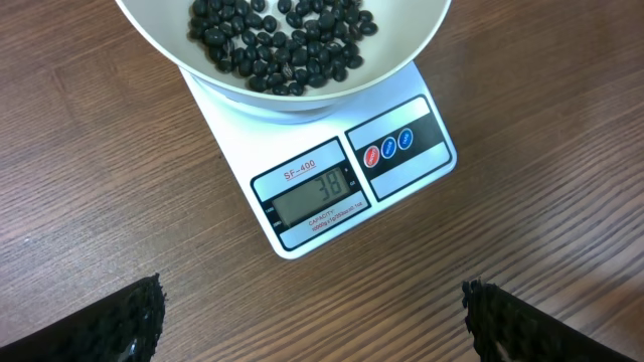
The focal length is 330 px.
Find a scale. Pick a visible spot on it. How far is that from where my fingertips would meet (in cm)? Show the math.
Where the fingertips would meet: at (319, 297), depth ≈ 9.5 cm
Scale: at (325, 170), depth ≈ 22.5 cm
Forward = object depth − fingertip depth = 22.5 − 9.5 = 13.0 cm
Right of the fingertips ≈ 0.3 cm
Down from the fingertips ≈ -4.1 cm
Straight-line distance = √(forward² + right² + down²) = √(13.0² + 0.3² + (-4.1)²) = 13.6 cm
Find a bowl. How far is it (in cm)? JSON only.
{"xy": [408, 19], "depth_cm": 18.5}
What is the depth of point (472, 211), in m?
0.26
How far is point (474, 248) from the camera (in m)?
0.26
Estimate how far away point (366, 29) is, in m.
0.21
